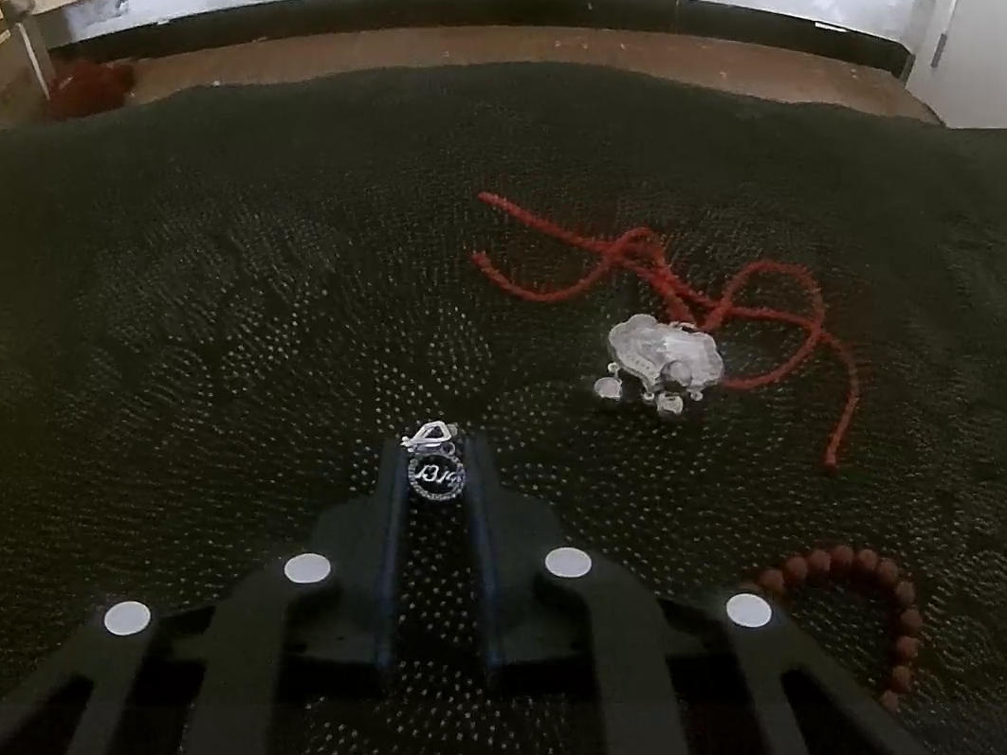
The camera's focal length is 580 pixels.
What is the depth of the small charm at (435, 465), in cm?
13.9
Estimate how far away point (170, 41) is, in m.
1.32
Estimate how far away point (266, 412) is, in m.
0.15
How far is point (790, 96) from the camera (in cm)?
111.9
